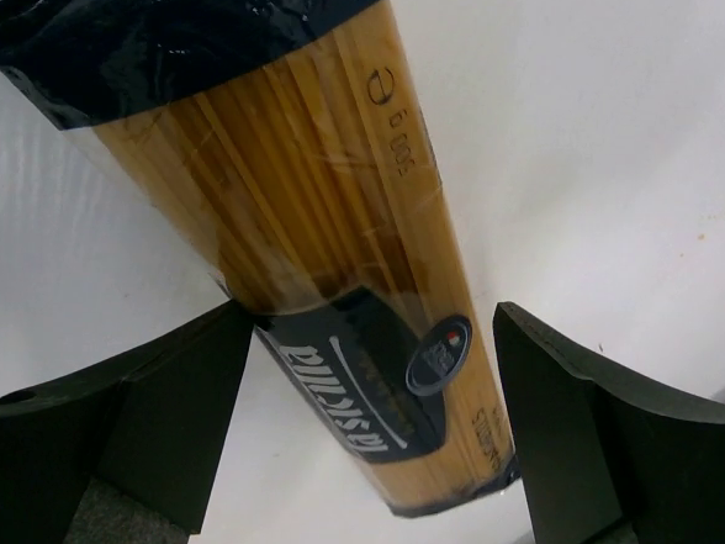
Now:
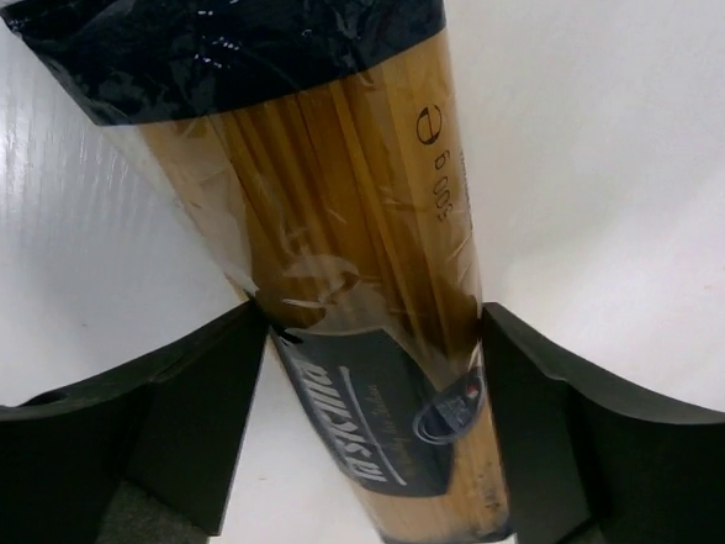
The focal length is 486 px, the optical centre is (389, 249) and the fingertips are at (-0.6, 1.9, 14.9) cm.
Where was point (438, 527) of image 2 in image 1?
[441, 484]
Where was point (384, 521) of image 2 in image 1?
[390, 491]
